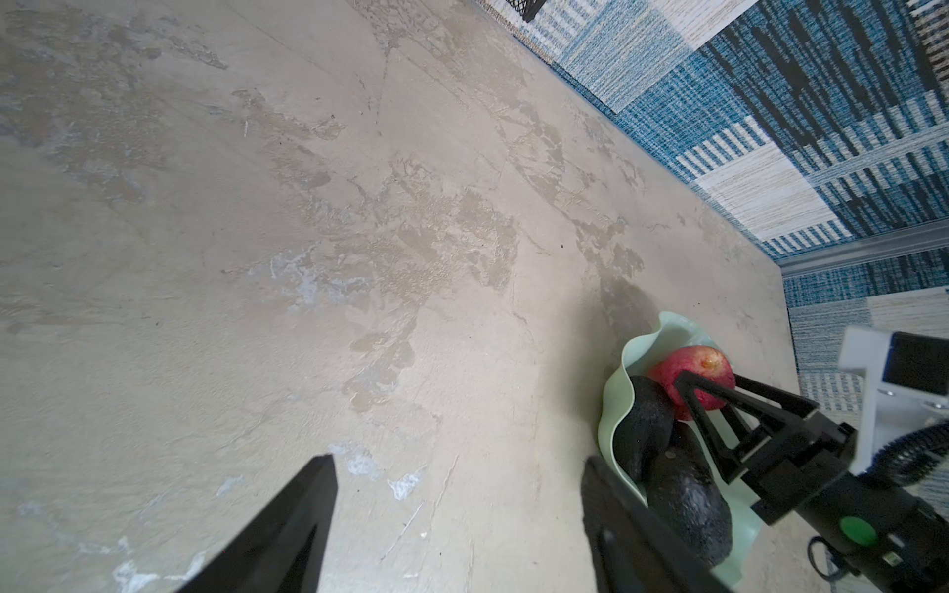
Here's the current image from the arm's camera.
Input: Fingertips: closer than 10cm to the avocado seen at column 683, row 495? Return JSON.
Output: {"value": false}
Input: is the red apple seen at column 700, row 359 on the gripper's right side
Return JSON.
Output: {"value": true}
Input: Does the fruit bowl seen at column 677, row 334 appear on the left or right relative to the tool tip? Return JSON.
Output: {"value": "right"}
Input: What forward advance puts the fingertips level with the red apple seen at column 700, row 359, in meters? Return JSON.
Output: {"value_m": 0.182}
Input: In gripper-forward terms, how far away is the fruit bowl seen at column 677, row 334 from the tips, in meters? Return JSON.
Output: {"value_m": 0.228}
